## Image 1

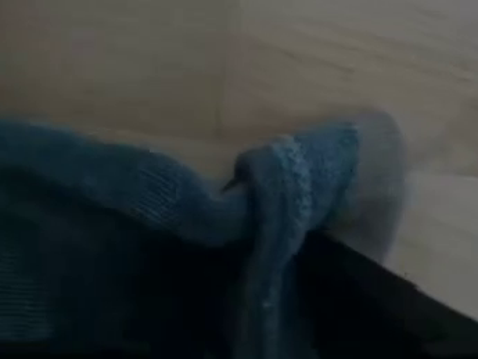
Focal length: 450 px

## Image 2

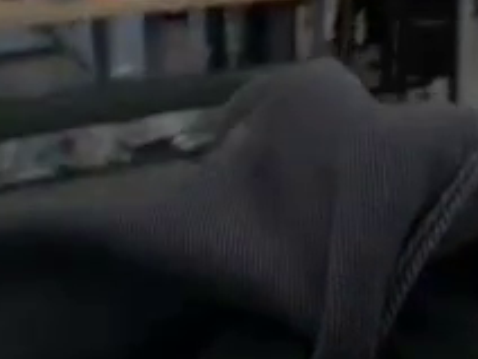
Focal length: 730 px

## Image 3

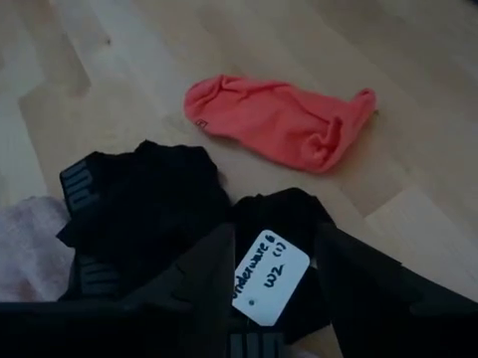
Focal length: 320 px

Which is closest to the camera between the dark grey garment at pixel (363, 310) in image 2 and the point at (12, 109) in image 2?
The dark grey garment at pixel (363, 310) in image 2.
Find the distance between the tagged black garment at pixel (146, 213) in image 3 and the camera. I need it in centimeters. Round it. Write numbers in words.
Twenty-three centimetres.
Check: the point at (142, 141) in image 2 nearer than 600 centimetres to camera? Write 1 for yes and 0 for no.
1
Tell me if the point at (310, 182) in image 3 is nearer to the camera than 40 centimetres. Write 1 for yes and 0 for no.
1
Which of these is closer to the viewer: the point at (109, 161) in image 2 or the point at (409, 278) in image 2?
The point at (409, 278) in image 2.
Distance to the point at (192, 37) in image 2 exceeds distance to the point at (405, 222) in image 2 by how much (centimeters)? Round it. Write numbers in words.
Two hundred ninety-one centimetres.
